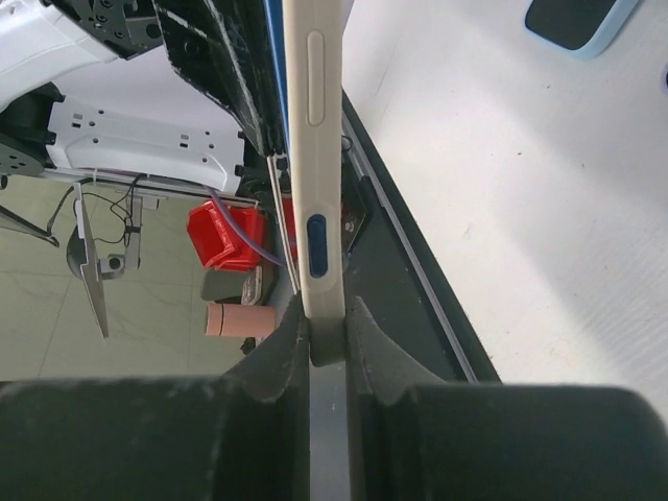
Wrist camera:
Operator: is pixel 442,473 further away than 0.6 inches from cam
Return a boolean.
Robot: true
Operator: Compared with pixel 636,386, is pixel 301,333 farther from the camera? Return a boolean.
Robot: false
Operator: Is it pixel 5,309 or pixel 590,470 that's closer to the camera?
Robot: pixel 590,470
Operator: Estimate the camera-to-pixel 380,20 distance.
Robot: 20.6 inches
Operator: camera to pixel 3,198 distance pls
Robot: 93.3 inches
